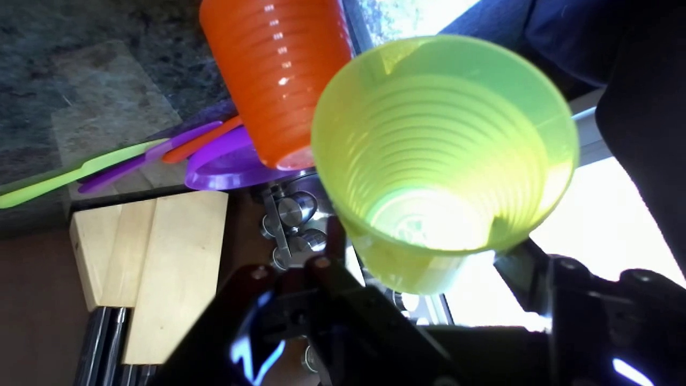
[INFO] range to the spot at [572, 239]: 575 millimeters
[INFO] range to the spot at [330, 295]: 102 millimeters
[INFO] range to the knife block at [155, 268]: 484 millimeters
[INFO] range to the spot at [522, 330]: 96 millimeters
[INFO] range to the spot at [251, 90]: 192 millimeters
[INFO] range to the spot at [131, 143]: 331 millimeters
